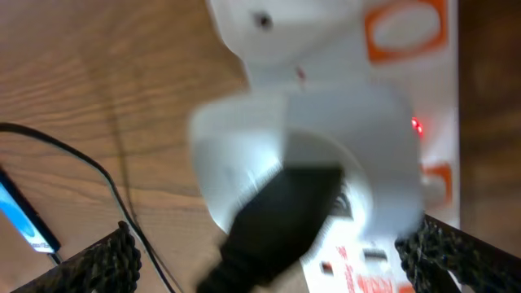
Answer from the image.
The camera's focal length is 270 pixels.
From the jaws, how far left or right is the phone near [17, 208]?
Left 0.292 m
What forward advance puts the fingertips level with the phone near [17, 208]?
0.182 m
